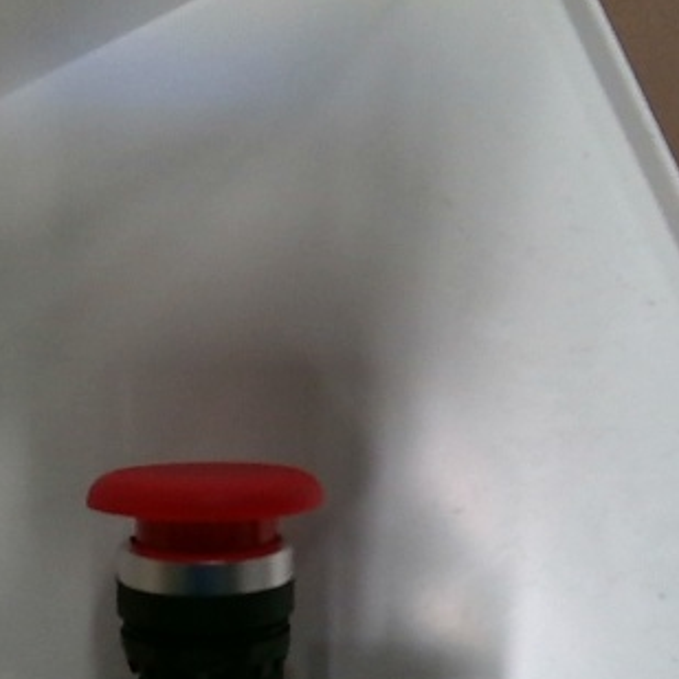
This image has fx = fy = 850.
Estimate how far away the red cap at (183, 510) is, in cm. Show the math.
Physical span ~ 3.3 cm
Endpoints: (99, 510), (306, 510)
Span in the image = 306 - 99 = 207 px
Distance = focal length * physical span / span in the image = 850 * 3.3 / 207 = 13.6 cm
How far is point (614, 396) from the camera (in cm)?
16.0
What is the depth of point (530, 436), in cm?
16.2
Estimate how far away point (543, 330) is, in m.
0.161
